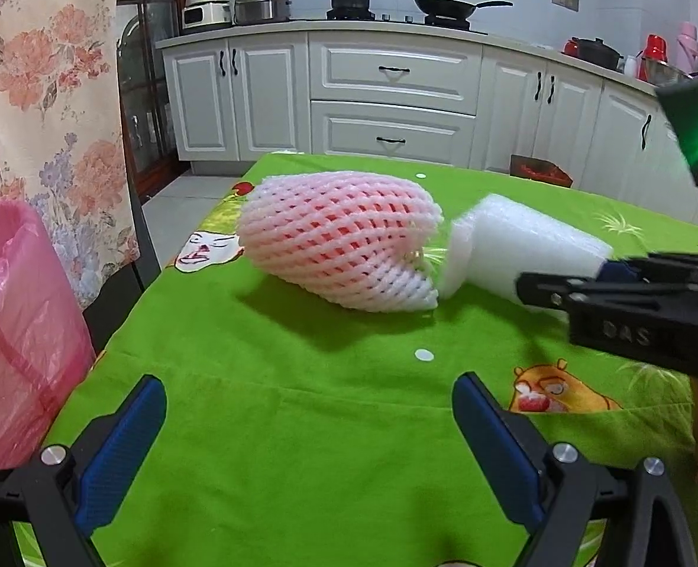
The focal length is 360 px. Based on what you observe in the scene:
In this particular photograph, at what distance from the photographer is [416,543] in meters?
0.113

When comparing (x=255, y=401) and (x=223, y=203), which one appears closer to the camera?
(x=255, y=401)

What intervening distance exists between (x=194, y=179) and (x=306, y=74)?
2.847ft

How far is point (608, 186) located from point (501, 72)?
0.650 metres

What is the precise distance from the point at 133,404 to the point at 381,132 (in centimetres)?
161.8

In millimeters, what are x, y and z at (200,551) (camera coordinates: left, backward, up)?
(54, -103, -104)

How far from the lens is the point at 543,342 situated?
7.59 inches

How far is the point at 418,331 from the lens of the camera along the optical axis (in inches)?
7.73

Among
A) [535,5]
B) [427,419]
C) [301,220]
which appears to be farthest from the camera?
[535,5]

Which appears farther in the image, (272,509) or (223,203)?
(223,203)

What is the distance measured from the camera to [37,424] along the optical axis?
4.80 inches

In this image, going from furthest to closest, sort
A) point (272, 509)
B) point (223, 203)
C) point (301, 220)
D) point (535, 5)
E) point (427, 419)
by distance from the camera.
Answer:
point (535, 5)
point (223, 203)
point (301, 220)
point (427, 419)
point (272, 509)

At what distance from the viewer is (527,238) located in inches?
7.41

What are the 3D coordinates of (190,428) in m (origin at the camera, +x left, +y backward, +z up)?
(0.070, -0.145, -0.066)

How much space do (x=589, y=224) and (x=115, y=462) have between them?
395mm

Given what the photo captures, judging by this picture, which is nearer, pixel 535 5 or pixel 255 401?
pixel 255 401

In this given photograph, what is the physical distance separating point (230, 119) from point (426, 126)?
36.52 inches

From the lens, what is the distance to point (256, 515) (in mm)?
119

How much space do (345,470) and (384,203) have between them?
0.129 meters

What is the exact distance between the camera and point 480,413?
9.6cm

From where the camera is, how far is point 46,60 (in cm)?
28.5

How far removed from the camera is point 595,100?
3.940 ft

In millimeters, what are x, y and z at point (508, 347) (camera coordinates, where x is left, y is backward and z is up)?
(-90, -190, -36)
